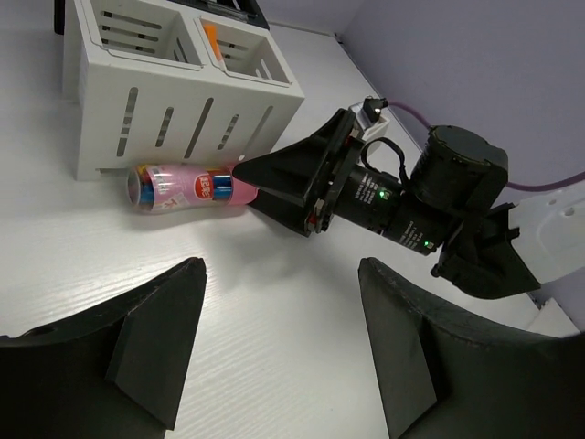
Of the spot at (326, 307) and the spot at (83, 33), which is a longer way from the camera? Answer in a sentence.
It would be the spot at (326, 307).
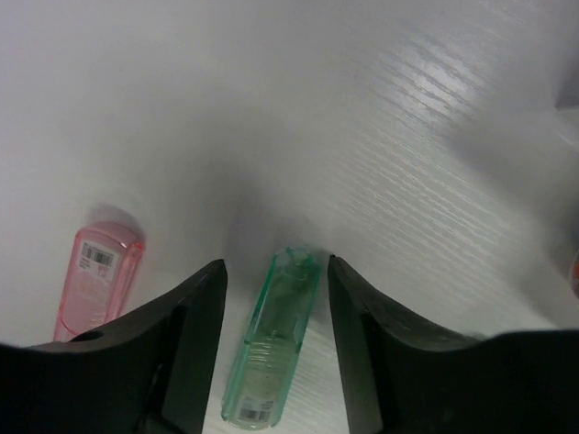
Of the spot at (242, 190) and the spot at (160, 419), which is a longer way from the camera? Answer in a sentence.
It would be the spot at (242, 190).
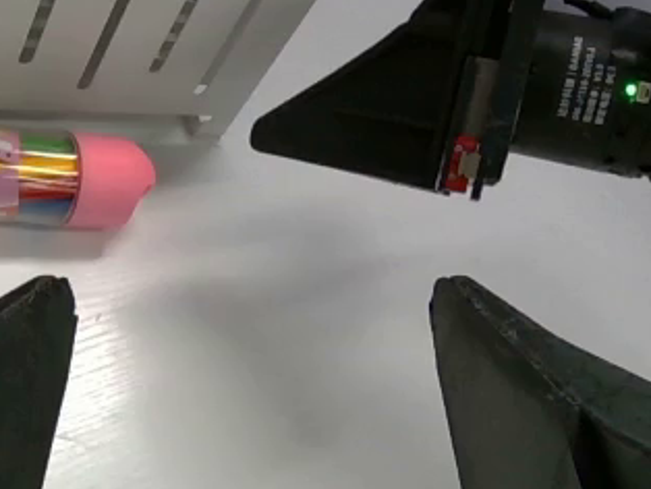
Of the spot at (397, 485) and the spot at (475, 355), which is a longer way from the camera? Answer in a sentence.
It would be the spot at (397, 485).
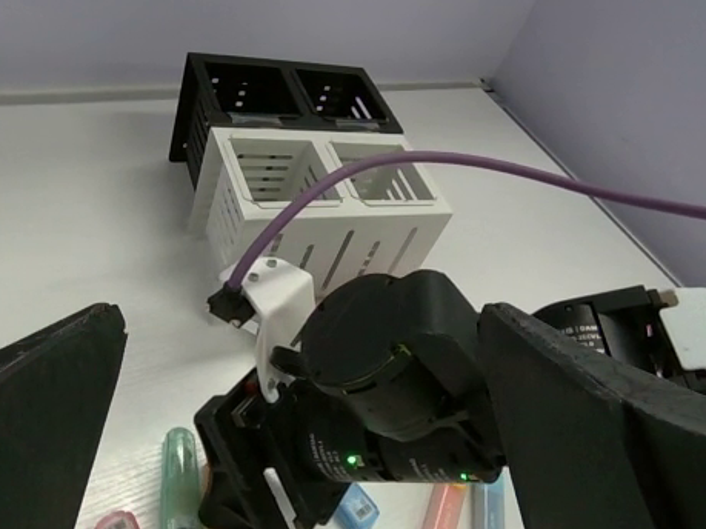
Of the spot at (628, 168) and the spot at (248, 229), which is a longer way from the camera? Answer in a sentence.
It would be the spot at (628, 168).
